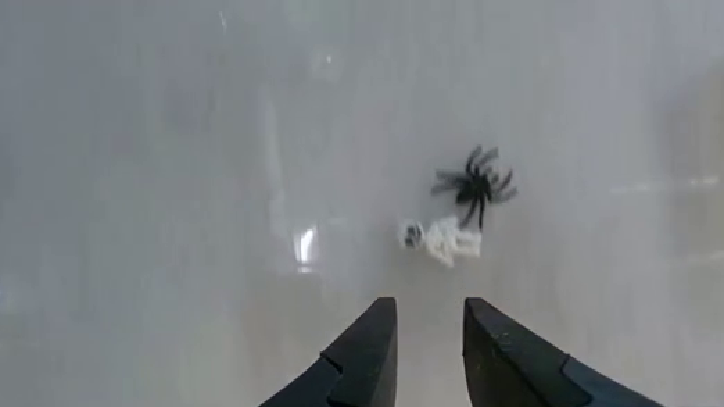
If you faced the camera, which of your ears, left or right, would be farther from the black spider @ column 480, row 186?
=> Right.
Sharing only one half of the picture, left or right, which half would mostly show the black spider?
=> Right.
